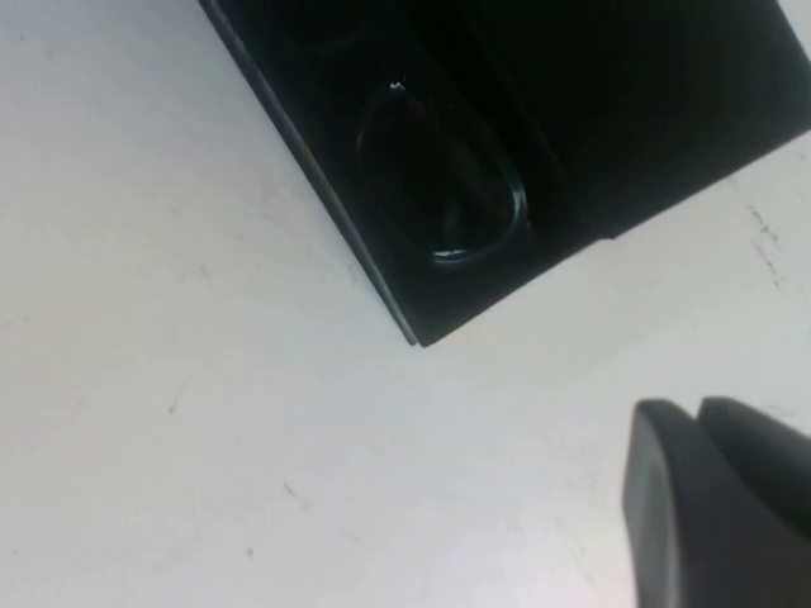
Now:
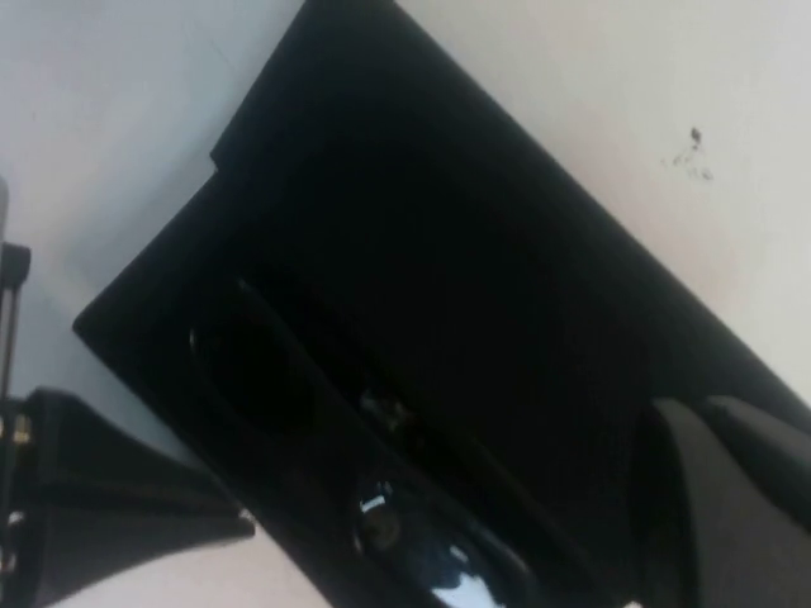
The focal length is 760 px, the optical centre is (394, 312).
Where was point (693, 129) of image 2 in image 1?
out of view
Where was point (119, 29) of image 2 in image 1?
out of view
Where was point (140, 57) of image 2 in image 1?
out of view
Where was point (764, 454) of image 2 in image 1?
on the gripper
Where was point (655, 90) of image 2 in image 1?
out of view
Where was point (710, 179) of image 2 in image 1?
out of view
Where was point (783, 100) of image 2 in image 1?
out of view
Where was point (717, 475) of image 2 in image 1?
on the gripper
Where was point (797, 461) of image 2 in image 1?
on the gripper
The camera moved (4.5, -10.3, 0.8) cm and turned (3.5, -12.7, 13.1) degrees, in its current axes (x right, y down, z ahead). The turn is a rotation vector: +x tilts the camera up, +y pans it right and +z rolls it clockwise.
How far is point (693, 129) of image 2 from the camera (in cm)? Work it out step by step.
Same point in image 1: out of view, so can't triangulate
Depth ~ 23.5 cm
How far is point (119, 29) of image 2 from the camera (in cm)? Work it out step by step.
Same point in image 1: out of view, so can't triangulate
Depth ~ 26.1 cm
